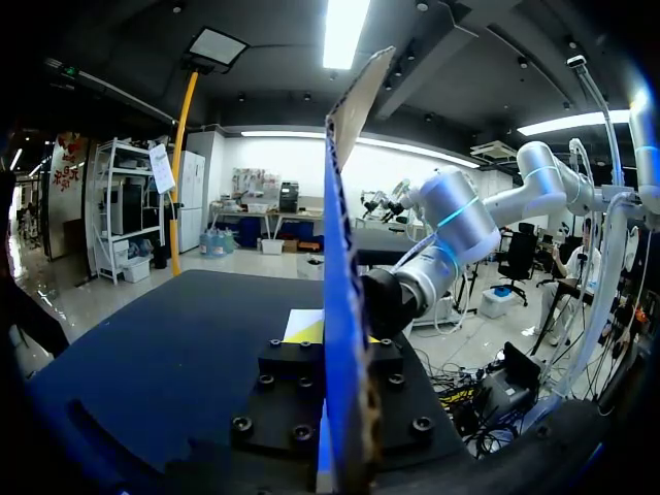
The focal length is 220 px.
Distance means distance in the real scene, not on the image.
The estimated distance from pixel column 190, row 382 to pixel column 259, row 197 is 16.1ft.
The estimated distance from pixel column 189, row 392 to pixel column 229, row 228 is 15.3ft.
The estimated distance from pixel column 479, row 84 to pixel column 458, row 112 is 4.3ft.
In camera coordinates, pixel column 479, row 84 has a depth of 7.4ft.
